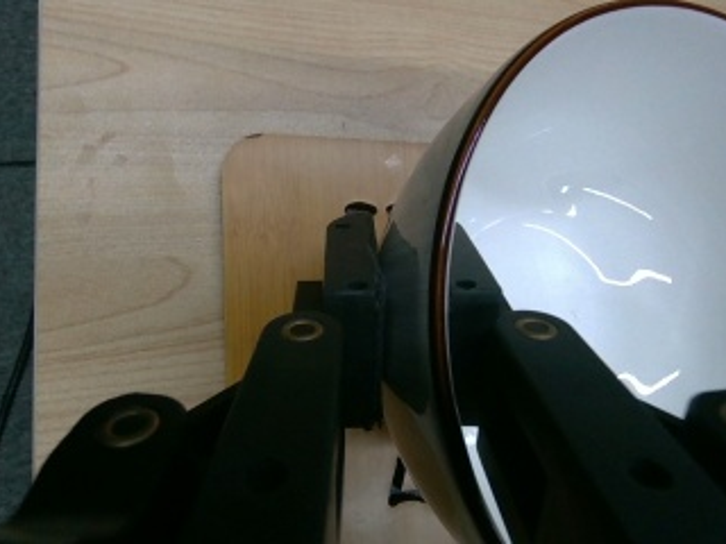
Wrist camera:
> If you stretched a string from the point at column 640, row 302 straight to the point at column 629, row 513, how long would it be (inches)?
5.1 inches
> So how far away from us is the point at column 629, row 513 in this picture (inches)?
1.7 inches
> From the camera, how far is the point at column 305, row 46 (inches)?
6.7 inches
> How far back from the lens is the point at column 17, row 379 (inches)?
27.4 inches
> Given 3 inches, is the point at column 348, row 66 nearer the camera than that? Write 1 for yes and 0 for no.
0
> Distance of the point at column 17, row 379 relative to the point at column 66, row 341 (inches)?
27.8 inches
